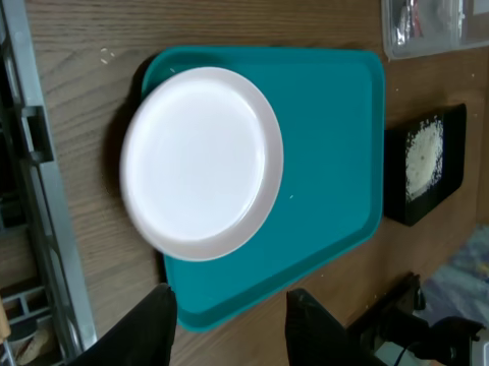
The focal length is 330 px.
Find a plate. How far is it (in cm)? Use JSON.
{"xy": [203, 154], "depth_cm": 33.4}
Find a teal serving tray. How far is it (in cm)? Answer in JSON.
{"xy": [320, 85], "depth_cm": 45.3}
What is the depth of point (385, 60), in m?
0.547
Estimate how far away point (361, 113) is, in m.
0.522
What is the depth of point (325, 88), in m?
0.461
